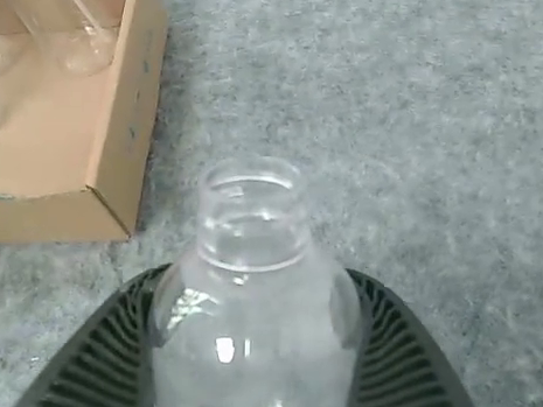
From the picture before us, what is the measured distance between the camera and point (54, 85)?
33.8 centimetres

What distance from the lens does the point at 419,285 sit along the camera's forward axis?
0.807 feet

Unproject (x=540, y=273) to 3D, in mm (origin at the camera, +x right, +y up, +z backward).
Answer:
(123, -32, -240)

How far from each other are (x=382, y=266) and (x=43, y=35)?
249 millimetres

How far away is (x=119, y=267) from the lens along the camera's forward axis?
0.27 metres

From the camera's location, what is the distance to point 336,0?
351mm

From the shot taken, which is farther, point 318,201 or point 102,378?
point 318,201

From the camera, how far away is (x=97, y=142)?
0.779ft

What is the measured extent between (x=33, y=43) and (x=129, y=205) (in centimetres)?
15.3

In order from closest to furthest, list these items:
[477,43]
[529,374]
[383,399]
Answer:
[383,399] → [529,374] → [477,43]

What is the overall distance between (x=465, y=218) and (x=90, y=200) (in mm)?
176

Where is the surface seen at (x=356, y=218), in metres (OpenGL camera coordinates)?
(0.043, -0.008, -0.267)

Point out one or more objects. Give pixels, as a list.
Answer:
- uncapped bottle (245,252)

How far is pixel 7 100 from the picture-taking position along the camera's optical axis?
0.34 meters

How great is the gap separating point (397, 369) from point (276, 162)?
0.650 ft

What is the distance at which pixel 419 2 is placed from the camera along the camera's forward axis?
1.116ft

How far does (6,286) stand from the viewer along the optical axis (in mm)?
272

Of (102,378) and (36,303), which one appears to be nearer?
(102,378)
